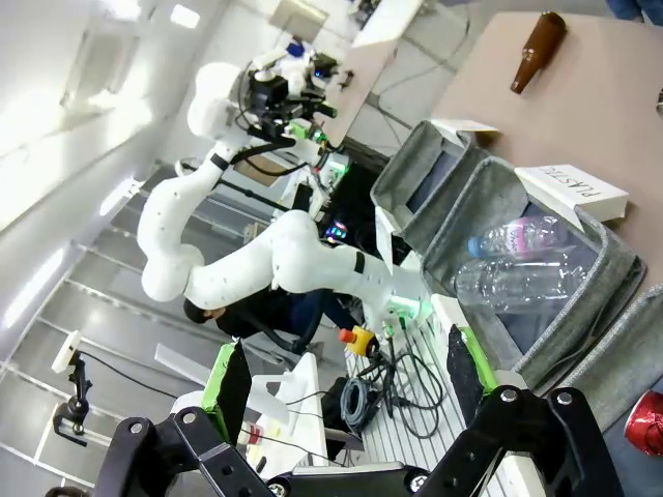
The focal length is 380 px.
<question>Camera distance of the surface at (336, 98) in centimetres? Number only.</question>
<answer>226</answer>
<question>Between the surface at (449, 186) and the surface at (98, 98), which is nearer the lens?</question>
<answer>surface at (449, 186)</answer>
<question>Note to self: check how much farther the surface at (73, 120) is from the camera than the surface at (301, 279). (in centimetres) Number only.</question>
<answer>156</answer>
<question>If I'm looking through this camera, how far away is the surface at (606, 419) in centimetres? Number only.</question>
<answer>29</answer>
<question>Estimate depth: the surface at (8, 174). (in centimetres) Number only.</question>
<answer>179</answer>
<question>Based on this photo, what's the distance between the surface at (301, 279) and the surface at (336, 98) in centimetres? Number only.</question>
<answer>178</answer>
